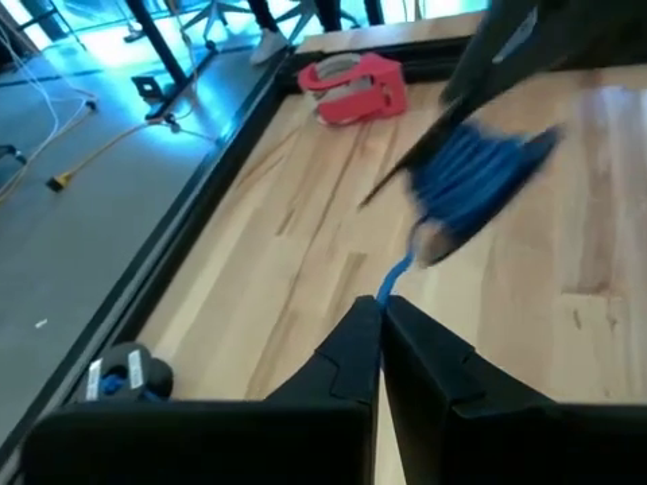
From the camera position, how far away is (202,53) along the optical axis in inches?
124.44

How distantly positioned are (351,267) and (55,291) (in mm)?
1897

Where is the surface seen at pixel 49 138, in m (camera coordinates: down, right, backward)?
(-0.714, -1.874, -3.012)

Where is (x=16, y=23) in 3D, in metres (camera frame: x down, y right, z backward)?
(-1.876, -2.623, -3.781)

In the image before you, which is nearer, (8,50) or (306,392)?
(306,392)

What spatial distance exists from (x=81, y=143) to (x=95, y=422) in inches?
127.03

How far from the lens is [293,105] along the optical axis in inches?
24.56

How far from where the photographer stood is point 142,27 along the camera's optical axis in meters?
2.612

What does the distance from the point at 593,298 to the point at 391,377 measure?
0.284 metres

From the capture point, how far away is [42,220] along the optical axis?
2.319 metres

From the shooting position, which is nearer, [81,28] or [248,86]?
[248,86]

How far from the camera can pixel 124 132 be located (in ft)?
8.923

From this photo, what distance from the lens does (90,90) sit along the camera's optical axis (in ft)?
11.130

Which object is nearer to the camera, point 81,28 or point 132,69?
point 132,69

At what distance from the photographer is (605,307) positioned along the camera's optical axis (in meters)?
0.303

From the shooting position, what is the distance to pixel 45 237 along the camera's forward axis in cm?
219.1

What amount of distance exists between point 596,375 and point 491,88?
0.232m

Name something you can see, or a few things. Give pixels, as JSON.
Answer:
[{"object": "thin cord", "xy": [394, 275]}]
